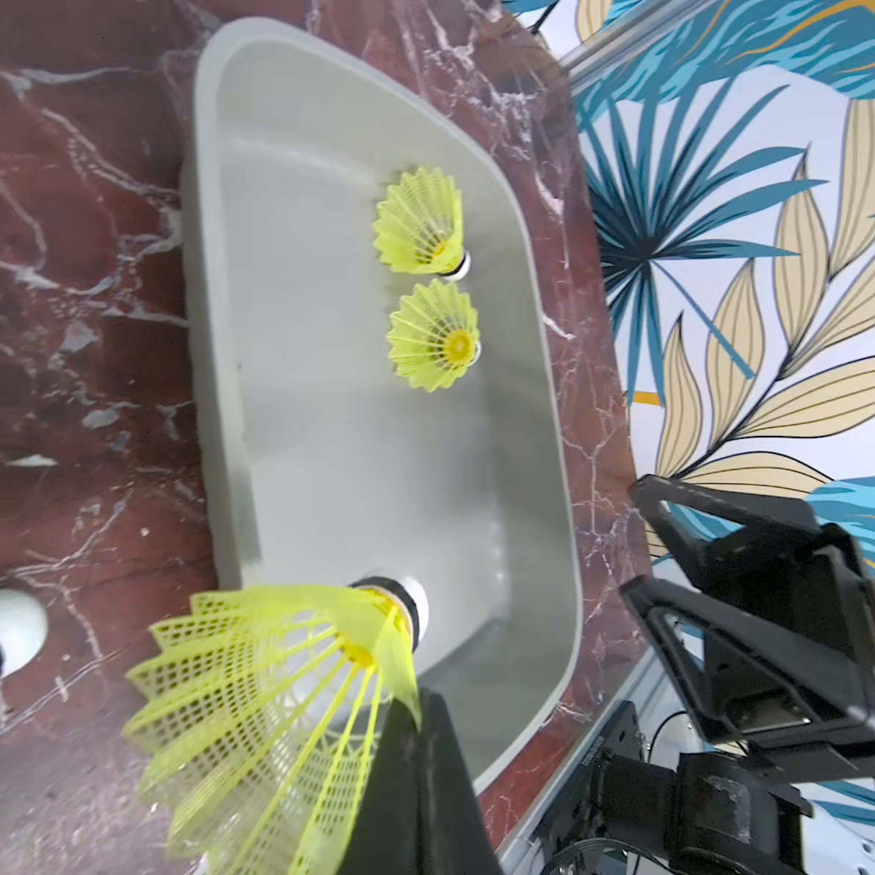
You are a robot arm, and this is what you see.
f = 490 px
### How wide is the small neon yellow-green plastic shuttlecock located at [433, 335], so I know how far to open the claw?
~60mm.

### Along the viewing direction, how far away is the small neon yellow-green plastic shuttlecock located at [433, 335]?
~333mm.

